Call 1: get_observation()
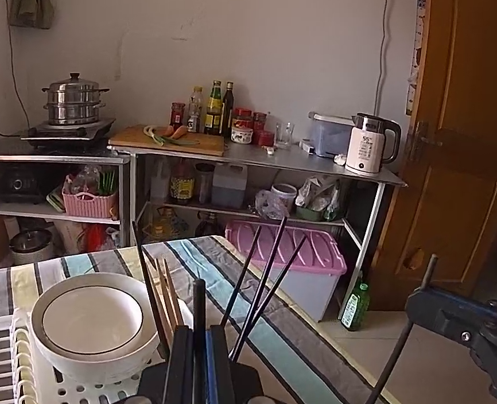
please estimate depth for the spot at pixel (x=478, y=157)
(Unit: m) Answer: 1.48 m.
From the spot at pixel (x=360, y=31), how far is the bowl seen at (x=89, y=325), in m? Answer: 1.77 m.
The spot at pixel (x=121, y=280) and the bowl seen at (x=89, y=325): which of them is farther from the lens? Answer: The spot at pixel (x=121, y=280).
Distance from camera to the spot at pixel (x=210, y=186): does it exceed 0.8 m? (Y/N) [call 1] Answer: Y.
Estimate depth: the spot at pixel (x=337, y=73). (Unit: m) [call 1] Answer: 1.66 m.
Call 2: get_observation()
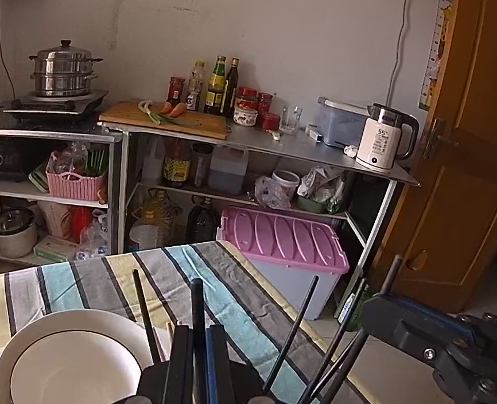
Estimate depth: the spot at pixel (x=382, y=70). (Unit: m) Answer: 1.55 m.
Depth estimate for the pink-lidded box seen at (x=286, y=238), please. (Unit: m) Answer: 1.48 m.
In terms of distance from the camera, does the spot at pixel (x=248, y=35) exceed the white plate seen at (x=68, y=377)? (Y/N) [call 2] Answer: Y.
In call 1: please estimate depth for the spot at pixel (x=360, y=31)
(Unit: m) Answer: 1.59 m.
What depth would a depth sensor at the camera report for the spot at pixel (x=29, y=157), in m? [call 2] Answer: 1.24 m.
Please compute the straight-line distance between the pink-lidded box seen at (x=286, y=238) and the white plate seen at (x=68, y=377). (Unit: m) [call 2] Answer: 1.26 m.
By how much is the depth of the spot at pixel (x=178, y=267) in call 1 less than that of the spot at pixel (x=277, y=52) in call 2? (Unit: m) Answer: 0.87 m.
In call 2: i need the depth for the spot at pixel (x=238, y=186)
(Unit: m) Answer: 1.58 m.
